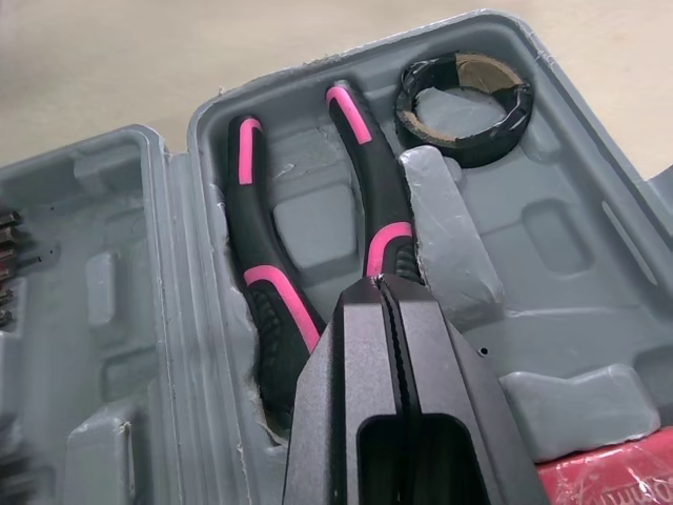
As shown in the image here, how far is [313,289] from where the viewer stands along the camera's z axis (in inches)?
5.02

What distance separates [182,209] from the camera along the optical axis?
130 mm

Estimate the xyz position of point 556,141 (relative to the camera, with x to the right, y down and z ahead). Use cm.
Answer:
(6.7, -3.4, 12.7)

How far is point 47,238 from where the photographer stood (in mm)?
152

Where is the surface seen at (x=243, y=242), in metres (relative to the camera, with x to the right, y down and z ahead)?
(-0.028, -0.003, 0.124)

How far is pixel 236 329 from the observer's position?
0.113m

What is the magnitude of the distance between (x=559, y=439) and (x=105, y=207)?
0.517ft

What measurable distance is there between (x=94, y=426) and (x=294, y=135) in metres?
0.111

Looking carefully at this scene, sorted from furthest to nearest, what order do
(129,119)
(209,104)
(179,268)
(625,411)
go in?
(129,119) → (209,104) → (179,268) → (625,411)

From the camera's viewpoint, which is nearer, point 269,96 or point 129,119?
point 269,96

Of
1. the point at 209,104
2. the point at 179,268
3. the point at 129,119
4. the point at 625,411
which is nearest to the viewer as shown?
the point at 625,411

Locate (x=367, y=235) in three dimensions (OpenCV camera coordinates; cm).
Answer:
(0.8, -0.5, 11.9)

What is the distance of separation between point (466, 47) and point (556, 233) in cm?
7.2

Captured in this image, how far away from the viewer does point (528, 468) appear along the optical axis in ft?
0.176

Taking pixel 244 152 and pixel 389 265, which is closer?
pixel 389 265

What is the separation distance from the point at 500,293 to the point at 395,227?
0.033 m

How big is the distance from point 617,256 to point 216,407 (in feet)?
0.370

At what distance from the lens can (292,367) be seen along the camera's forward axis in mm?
105

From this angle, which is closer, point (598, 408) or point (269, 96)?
point (598, 408)

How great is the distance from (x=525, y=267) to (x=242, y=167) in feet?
0.299

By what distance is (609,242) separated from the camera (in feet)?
0.373

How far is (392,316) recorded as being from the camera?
7.5 cm

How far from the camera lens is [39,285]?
14.3 cm
